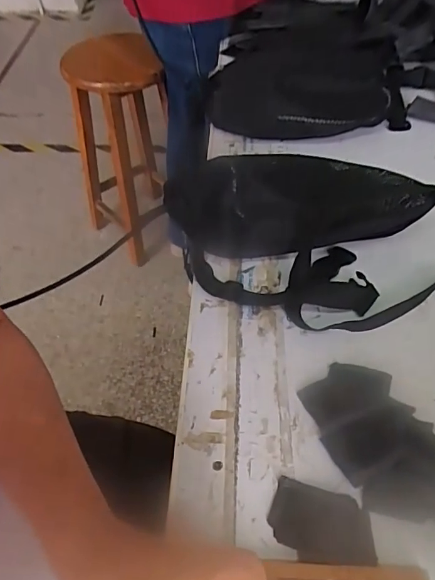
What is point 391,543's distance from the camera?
319 millimetres

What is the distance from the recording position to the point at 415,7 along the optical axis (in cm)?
79.3

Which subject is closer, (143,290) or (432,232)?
(432,232)

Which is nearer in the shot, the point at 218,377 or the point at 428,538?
the point at 428,538

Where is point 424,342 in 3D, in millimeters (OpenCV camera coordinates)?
(202, 51, 441)

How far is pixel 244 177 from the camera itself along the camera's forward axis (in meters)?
0.487

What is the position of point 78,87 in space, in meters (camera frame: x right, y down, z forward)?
(-0.380, -0.553, 1.289)

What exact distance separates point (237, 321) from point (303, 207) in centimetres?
13.2

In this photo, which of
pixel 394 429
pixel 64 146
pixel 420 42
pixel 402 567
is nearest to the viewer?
pixel 402 567

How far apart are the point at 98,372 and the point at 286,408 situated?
105.1 centimetres

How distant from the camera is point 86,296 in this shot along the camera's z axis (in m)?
1.559

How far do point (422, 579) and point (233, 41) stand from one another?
904 millimetres

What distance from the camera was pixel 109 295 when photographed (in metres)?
1.606

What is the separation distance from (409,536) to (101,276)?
4.705 feet

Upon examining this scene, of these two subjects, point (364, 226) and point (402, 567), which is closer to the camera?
point (402, 567)

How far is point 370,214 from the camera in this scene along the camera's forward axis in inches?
17.74

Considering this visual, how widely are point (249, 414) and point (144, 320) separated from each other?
1.094 meters

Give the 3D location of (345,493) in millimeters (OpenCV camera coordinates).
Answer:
(99, 158, 345)

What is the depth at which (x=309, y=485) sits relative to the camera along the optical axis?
0.354m

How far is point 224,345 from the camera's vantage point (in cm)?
44.4

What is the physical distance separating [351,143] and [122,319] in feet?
3.234

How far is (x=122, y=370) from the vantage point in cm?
133.8

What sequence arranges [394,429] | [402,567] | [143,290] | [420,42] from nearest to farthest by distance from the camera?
[402,567] < [394,429] < [420,42] < [143,290]
